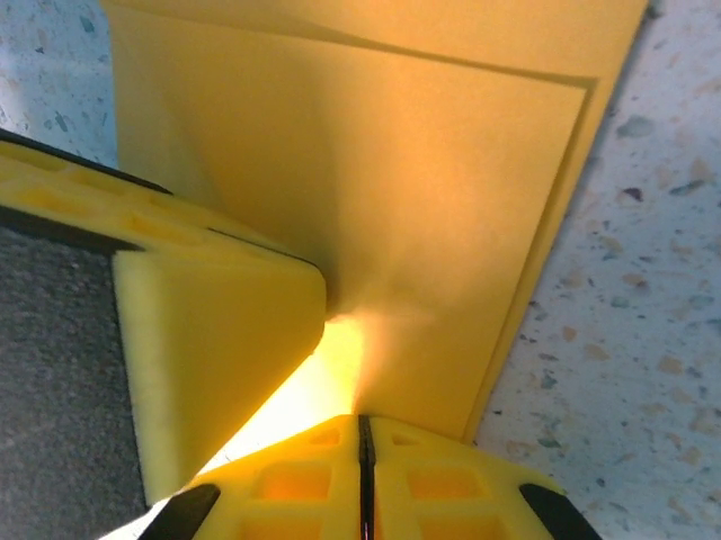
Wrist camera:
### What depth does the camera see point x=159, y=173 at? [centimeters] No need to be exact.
It's 10 centimeters away.

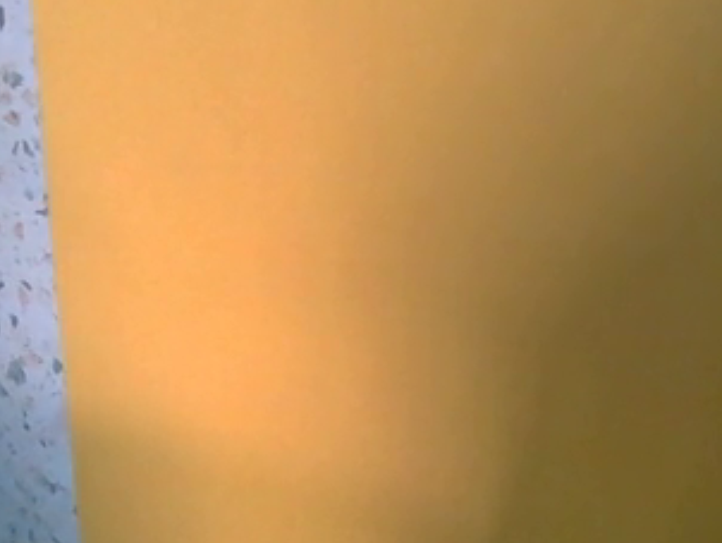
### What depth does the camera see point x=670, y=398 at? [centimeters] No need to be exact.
It's 8 centimeters away.

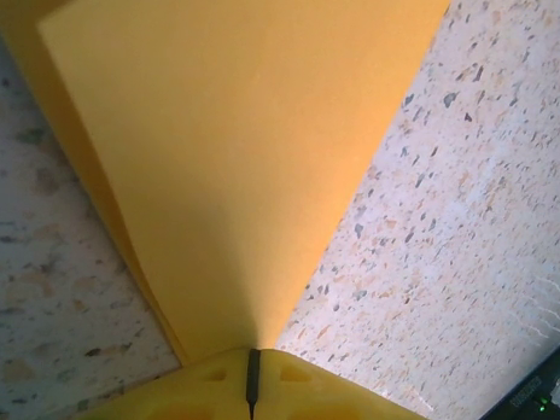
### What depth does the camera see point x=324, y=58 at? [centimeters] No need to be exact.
It's 7 centimeters away.

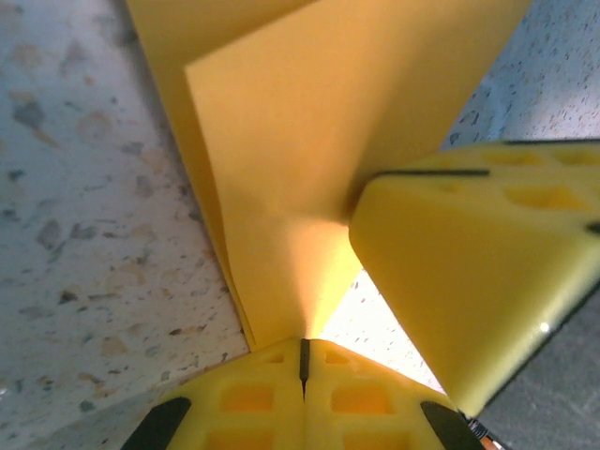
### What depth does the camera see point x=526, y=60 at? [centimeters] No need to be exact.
It's 10 centimeters away.

